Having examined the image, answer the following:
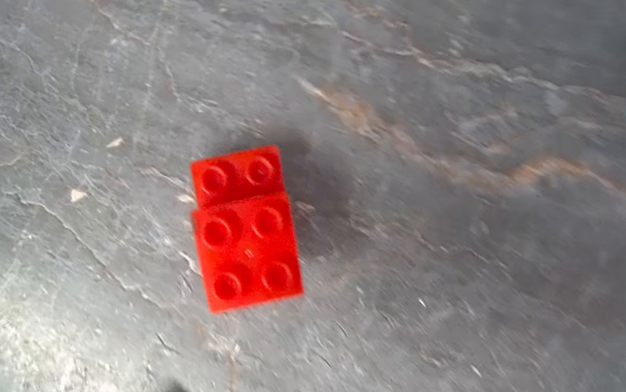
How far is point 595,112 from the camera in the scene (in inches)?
7.77

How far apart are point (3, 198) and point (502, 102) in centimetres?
20.1

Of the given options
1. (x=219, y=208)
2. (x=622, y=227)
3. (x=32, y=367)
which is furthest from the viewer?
(x=622, y=227)

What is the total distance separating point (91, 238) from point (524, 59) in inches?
7.27

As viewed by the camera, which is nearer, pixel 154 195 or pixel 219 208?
pixel 219 208

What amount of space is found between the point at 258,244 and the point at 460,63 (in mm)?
110

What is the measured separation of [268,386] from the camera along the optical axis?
18.1cm

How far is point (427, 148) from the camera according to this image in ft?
0.625

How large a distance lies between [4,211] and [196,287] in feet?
0.259

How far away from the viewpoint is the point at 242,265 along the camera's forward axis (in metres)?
0.143

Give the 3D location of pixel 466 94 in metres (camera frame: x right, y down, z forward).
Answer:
(0.061, -0.036, 0.193)

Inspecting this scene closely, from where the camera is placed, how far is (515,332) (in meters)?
0.191

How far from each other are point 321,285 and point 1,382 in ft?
0.441

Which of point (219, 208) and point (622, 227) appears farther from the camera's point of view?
point (622, 227)

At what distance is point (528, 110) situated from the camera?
0.195 metres

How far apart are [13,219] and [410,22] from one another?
171 millimetres

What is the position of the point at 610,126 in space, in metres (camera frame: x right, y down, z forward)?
(0.121, -0.024, 0.198)

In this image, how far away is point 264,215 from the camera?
14.4cm

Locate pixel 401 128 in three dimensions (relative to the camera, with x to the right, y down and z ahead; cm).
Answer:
(3.5, -2.3, 19.0)

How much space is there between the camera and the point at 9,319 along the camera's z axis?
0.565ft

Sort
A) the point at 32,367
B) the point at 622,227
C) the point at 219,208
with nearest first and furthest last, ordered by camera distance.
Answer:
the point at 219,208 < the point at 32,367 < the point at 622,227

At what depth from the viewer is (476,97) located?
0.633ft

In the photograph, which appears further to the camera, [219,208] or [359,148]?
[359,148]
